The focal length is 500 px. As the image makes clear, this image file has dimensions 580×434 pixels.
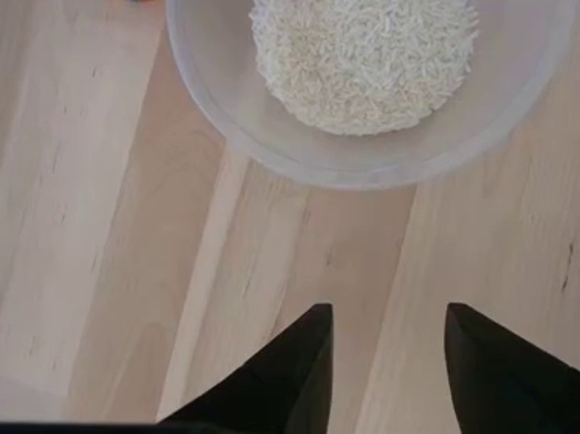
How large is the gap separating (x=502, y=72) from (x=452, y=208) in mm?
62

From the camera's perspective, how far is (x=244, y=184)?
243 millimetres

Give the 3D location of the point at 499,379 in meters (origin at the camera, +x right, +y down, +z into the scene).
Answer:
(0.032, 0.025, 0.072)

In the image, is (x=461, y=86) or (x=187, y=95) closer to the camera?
(x=461, y=86)

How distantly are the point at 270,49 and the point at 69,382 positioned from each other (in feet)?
0.620

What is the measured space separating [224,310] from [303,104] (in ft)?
0.341

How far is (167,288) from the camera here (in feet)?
0.809

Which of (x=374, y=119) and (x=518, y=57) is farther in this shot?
(x=374, y=119)

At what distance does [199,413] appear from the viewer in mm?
61

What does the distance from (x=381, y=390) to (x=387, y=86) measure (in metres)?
0.138

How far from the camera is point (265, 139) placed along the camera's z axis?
0.223m

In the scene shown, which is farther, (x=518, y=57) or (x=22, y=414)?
(x=22, y=414)

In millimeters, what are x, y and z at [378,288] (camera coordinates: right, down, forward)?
(41, 33, 226)

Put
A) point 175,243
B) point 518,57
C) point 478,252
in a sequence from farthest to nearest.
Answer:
point 175,243
point 478,252
point 518,57

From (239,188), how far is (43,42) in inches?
5.13

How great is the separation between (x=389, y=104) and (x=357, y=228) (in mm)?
58

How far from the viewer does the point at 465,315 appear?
96 millimetres

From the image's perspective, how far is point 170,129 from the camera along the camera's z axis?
253 millimetres

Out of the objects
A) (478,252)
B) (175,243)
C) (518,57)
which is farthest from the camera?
(175,243)

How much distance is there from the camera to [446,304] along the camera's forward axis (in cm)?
21.9

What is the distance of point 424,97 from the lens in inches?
8.56

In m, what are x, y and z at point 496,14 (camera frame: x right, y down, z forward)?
(0.089, -0.087, 0.207)

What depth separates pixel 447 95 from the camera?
21.6 cm
